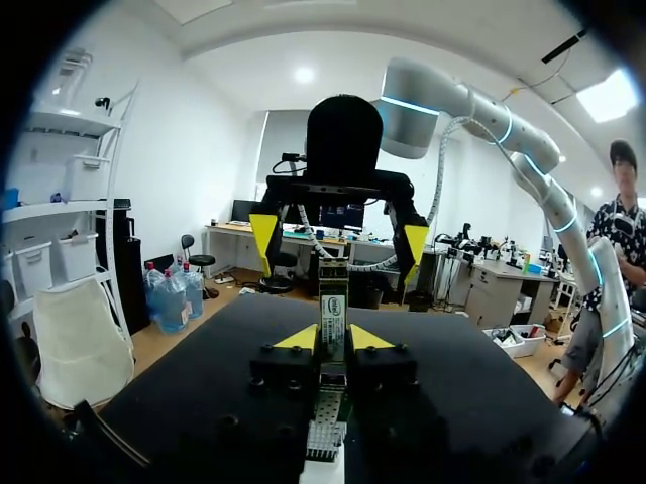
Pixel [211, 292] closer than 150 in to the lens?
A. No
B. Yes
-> B
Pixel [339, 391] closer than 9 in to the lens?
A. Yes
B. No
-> A
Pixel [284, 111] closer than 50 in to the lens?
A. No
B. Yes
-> A
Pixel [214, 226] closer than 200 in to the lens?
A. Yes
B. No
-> A
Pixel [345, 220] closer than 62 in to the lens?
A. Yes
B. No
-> B
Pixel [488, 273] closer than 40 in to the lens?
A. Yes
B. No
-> B
